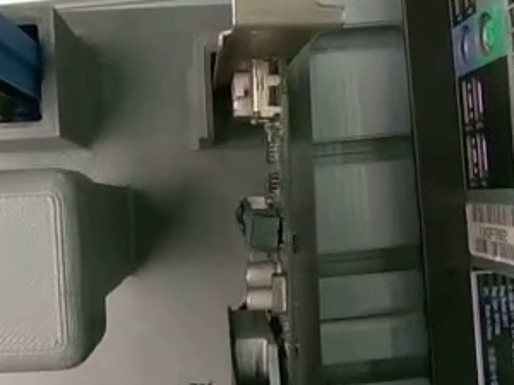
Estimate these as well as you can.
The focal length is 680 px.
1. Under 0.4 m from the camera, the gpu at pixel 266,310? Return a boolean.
true
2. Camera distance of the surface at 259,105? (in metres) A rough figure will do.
Estimated at 0.16 m.
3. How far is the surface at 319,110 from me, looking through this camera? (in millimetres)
243 mm.
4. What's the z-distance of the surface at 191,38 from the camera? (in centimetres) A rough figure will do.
That's 23 cm.
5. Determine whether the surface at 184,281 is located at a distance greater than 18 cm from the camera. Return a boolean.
true
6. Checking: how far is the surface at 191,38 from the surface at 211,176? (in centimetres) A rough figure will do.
The distance is about 5 cm.
